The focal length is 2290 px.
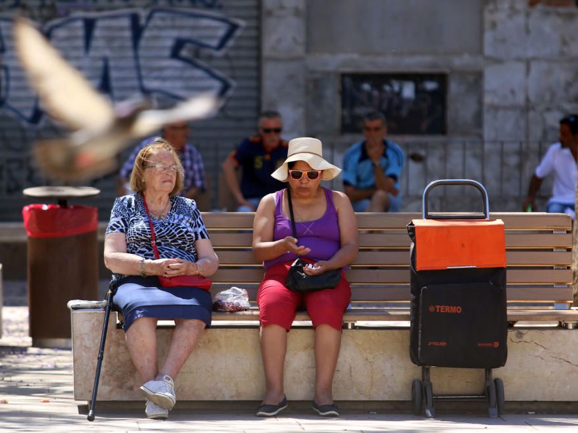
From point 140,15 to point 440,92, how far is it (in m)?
3.71

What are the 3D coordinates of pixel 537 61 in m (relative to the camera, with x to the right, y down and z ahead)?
(2.95, -1.84, 27.17)

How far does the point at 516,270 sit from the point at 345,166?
23.8 feet

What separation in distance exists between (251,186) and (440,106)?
6989 millimetres

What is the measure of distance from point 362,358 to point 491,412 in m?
0.80

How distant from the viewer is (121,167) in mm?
27107

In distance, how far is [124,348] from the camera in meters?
12.2

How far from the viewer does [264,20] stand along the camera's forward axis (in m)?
27.0

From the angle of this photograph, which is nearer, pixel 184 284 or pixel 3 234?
pixel 184 284

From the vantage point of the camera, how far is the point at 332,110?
27204mm

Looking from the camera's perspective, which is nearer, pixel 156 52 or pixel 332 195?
pixel 332 195

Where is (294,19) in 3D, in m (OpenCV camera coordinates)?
(0.07, -2.31, 26.88)

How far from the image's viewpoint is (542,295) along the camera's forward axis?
12.9 metres

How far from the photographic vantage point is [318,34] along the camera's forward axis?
2711 centimetres

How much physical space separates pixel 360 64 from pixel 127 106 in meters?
2.80

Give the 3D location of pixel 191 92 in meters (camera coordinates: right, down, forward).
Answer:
(-1.16, -1.48, 27.30)

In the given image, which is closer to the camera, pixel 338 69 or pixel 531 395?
pixel 531 395

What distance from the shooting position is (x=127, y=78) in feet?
89.1

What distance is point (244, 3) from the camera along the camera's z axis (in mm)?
27171

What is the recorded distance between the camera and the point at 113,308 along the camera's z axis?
39.8ft

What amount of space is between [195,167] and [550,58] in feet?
24.0
